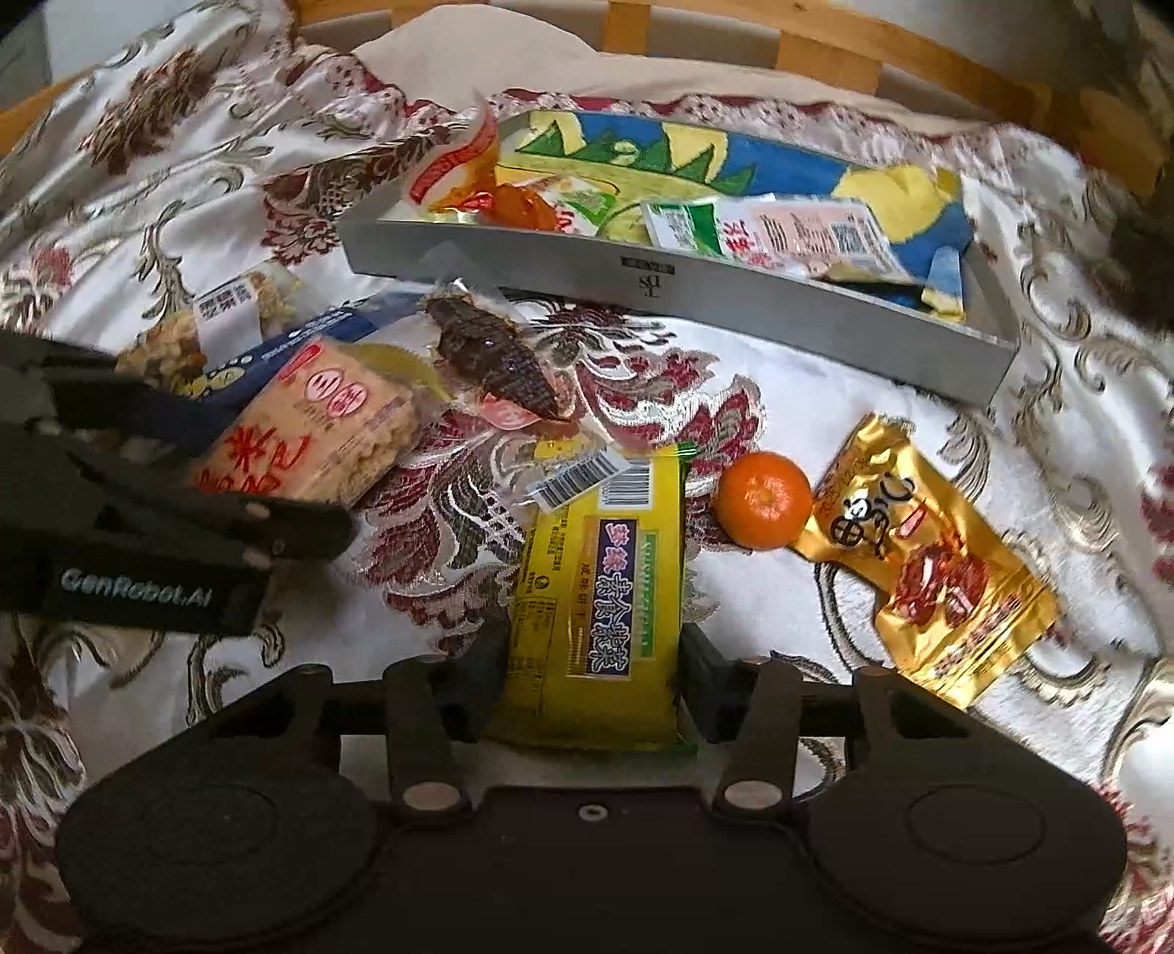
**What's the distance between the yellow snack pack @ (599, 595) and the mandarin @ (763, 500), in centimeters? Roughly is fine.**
7 cm

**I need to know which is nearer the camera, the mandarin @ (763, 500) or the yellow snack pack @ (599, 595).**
The yellow snack pack

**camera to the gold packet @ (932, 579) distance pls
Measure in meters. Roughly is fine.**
0.15 m

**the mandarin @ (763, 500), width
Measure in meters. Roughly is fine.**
0.03 m

